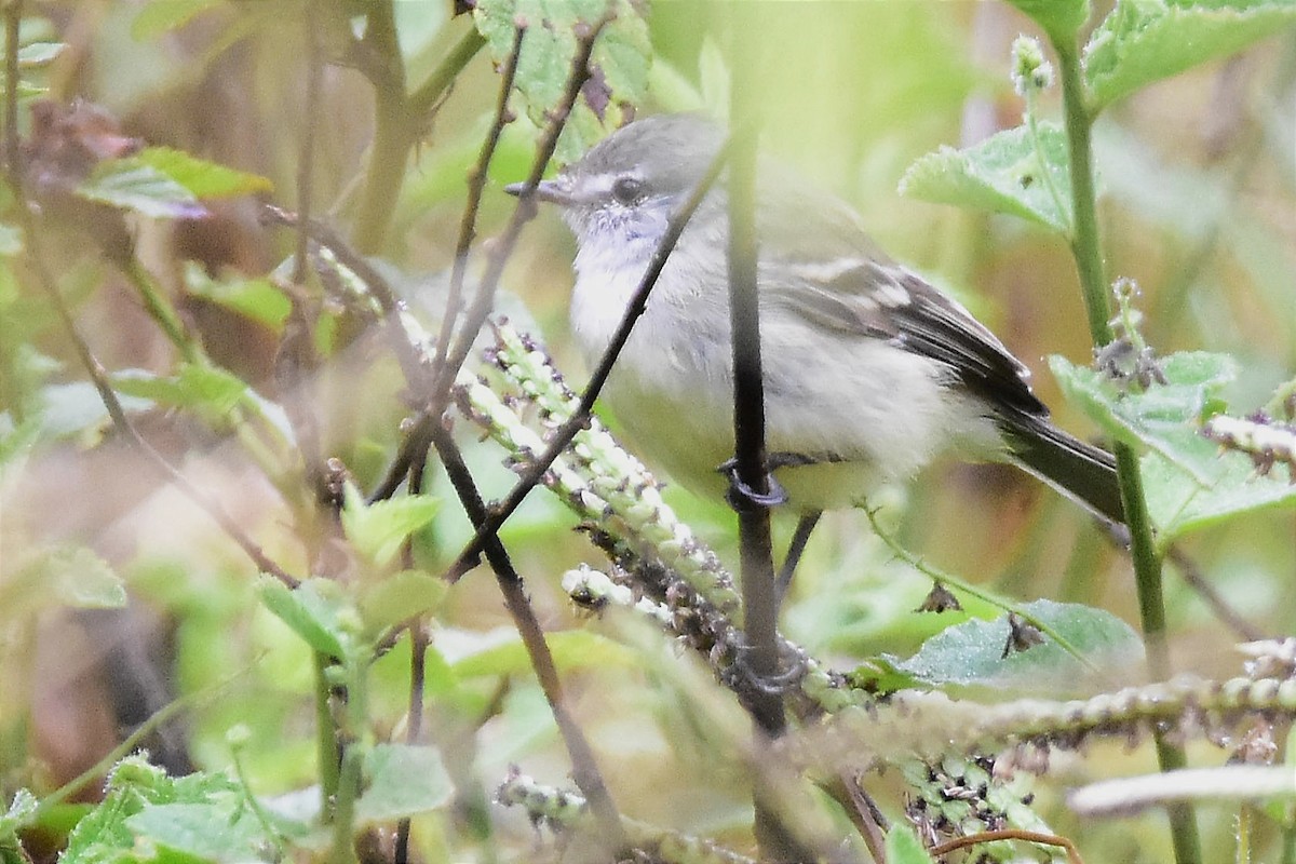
I'd like the distance from the camera to the thin dark twig at pixel (494,265). Measure in cm. Digits only.
34.4
